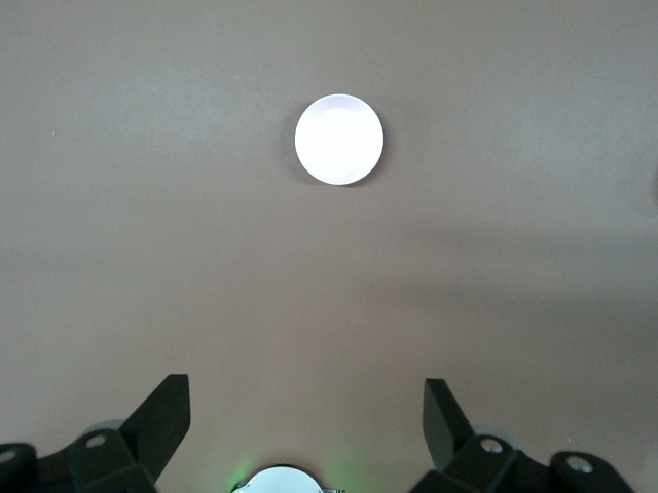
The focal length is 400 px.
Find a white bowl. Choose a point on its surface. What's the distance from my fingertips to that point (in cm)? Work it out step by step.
Where the fingertips would meet: at (307, 401), depth ≈ 16.4 cm
White bowl: at (339, 136), depth ≈ 58.2 cm
Forward = object depth − fingertip depth = 58.2 − 16.4 = 41.8 cm
Right of the fingertips ≈ 2.1 cm
Down from the fingertips ≈ -23.0 cm
Straight-line distance = √(forward² + right² + down²) = √(41.8² + 2.1² + (-23.0)²) = 47.8 cm
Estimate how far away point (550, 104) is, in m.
0.569
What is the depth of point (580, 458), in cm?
9.9
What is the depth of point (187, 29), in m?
0.556
